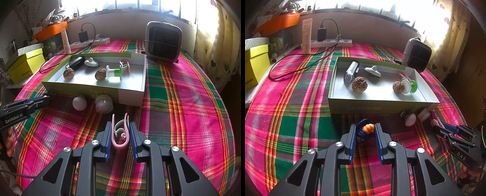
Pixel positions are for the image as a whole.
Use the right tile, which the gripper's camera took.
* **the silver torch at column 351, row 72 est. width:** 20 millimeters
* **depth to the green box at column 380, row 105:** 141 millimeters
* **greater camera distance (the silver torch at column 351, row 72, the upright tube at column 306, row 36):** the upright tube
